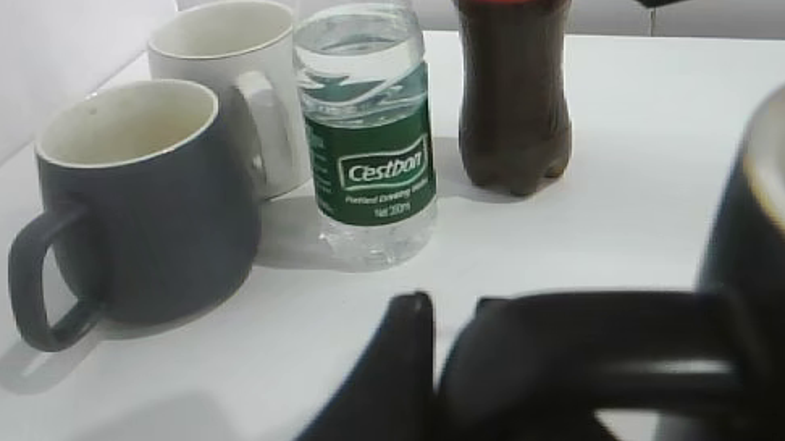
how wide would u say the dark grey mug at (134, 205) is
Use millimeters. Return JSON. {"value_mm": 100}
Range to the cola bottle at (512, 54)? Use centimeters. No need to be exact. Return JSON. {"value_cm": 39}
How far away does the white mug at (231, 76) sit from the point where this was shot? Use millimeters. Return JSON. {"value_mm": 406}
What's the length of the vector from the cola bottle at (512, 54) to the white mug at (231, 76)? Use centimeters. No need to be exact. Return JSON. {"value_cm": 14}
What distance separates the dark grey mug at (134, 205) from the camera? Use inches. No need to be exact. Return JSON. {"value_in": 13}
